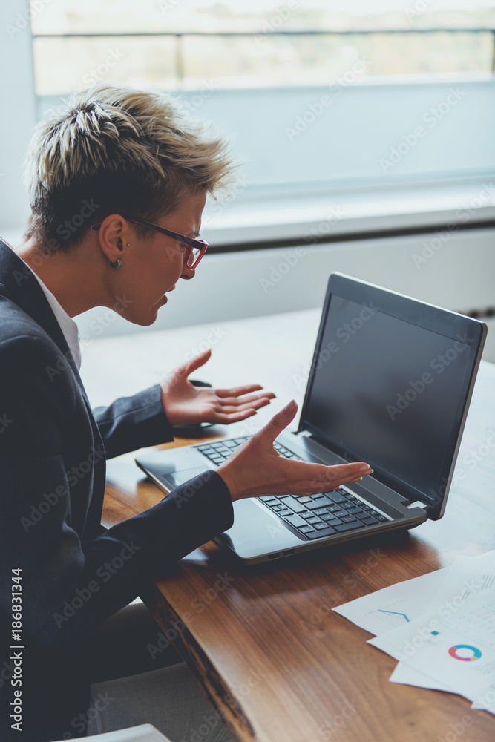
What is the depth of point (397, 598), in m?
0.835
